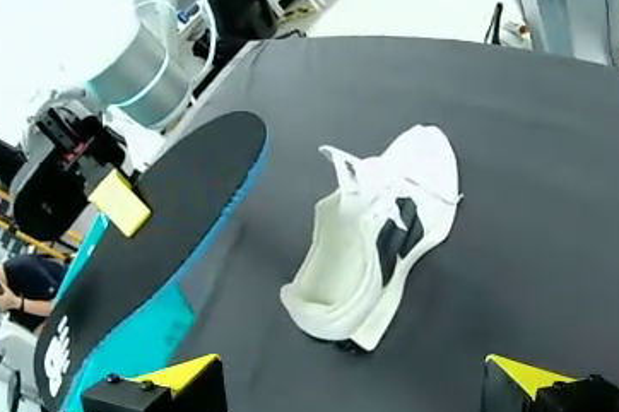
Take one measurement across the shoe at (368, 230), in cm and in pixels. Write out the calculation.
Physical size ~ 13.5 cm
Edge pixels: (316, 216), (431, 248)
Size in pixels = sqrt((431 - 316)**2 + (248 - 216)**2) = 119 px
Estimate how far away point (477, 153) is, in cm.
44.5
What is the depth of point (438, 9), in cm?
191.5
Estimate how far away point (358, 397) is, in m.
0.372
